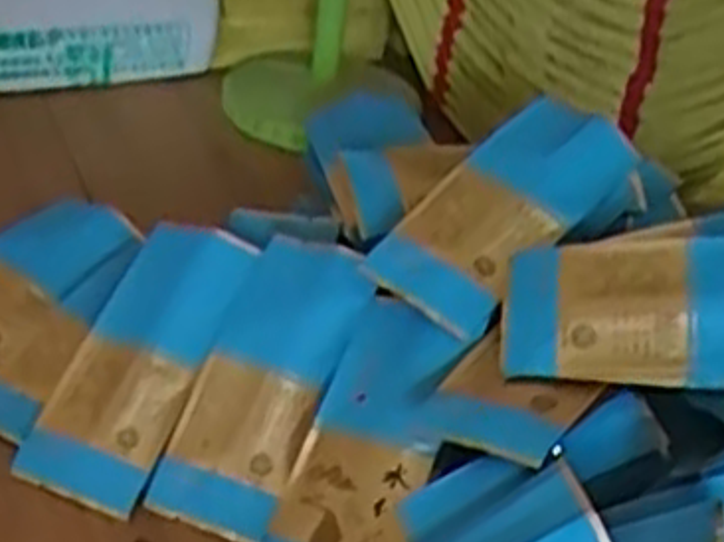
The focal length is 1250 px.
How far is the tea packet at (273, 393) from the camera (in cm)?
50.9
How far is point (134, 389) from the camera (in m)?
0.514
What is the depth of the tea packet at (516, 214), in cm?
51.3
